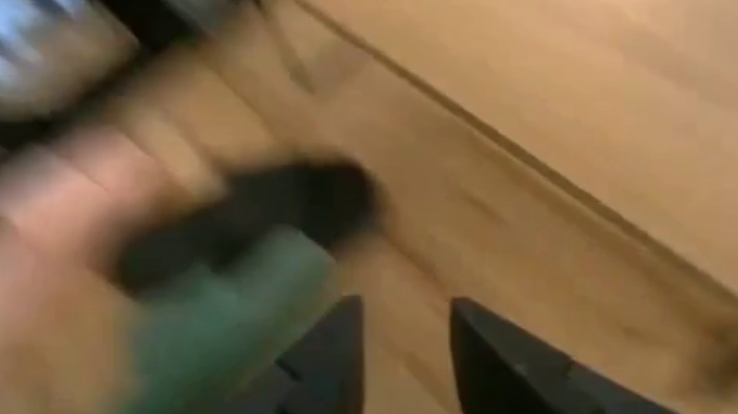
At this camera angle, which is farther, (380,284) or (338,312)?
(380,284)

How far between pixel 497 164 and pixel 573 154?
0.198ft

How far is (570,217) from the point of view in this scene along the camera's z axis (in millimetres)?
385

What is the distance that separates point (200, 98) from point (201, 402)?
0.298m

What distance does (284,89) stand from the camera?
49.6 cm

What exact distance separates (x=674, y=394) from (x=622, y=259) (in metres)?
0.096

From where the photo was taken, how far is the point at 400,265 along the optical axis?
39.2cm

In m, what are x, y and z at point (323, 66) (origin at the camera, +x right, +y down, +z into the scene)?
(-0.045, -0.137, 0.501)

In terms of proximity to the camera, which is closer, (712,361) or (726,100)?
(712,361)

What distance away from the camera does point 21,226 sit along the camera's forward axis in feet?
1.380

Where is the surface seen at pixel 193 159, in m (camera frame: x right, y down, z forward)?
(-0.163, -0.044, 0.477)

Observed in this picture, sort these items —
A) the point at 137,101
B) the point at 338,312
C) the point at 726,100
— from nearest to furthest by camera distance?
1. the point at 338,312
2. the point at 726,100
3. the point at 137,101

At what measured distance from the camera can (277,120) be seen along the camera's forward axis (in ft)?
1.572

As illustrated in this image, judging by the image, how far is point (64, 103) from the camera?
53.3 cm

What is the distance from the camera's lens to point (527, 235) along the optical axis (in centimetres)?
38.4

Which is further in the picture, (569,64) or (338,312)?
(569,64)

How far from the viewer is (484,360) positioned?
0.262ft

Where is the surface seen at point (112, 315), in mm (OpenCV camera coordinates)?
(-213, 90, 416)

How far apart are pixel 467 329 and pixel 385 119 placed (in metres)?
0.383

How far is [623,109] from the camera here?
418 mm

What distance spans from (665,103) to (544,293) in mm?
193

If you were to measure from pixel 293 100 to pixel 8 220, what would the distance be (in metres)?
0.261

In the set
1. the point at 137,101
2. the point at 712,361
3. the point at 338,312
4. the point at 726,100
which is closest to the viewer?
the point at 338,312
